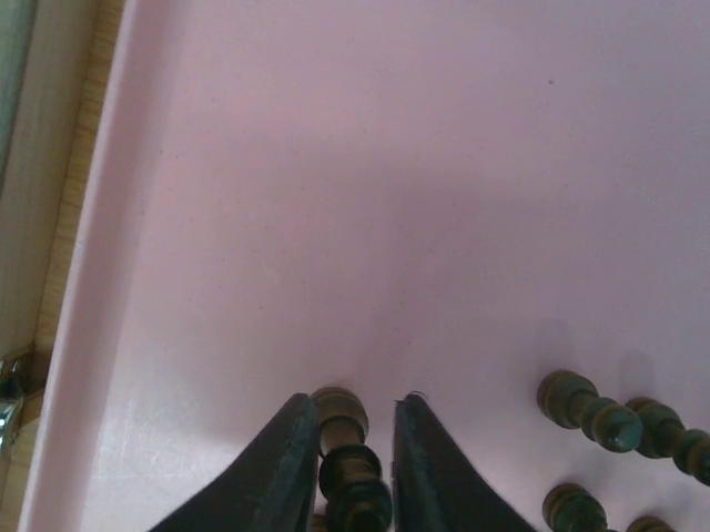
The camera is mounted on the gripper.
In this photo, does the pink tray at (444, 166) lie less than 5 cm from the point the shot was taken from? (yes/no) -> no
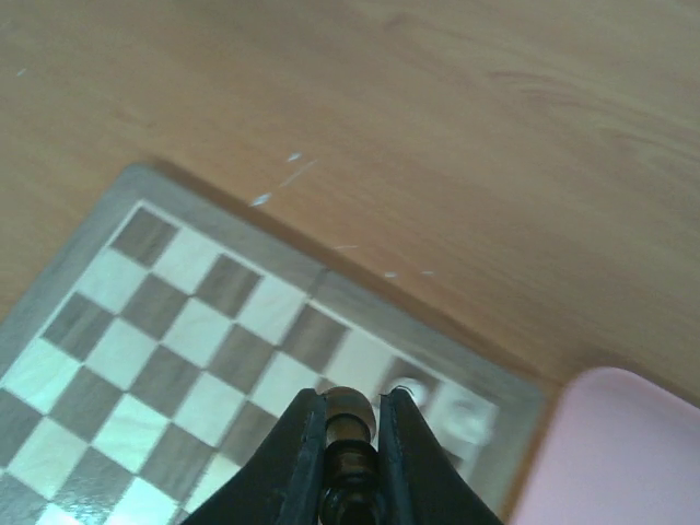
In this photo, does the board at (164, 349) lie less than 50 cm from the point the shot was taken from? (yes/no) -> yes
